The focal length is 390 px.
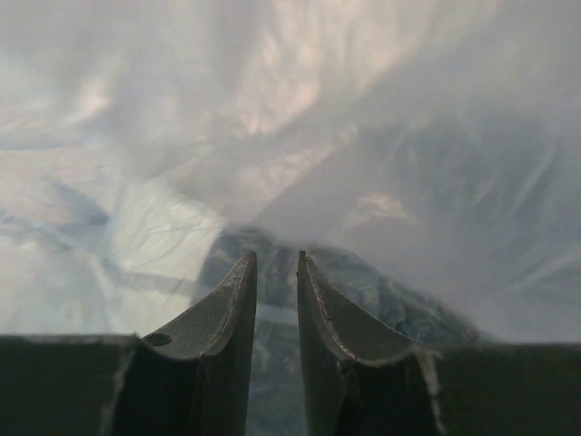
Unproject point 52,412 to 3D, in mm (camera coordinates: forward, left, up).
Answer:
(29, 18, -15)

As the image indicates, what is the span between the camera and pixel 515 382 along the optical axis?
3.1cm

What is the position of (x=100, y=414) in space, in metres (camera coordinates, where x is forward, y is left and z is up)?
(0.029, 0.014, -0.015)

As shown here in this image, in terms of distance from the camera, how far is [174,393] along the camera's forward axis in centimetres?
4.5

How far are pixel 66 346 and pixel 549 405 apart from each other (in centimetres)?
3.9

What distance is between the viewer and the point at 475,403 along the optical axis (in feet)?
0.099

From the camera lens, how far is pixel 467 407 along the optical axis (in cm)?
3.0

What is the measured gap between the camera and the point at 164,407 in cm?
4.2

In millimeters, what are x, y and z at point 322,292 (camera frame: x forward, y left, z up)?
(103, -8, -20)

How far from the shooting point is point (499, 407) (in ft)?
0.099

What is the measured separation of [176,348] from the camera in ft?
0.221

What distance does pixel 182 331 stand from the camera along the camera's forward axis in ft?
0.254

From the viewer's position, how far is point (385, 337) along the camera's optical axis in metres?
0.076
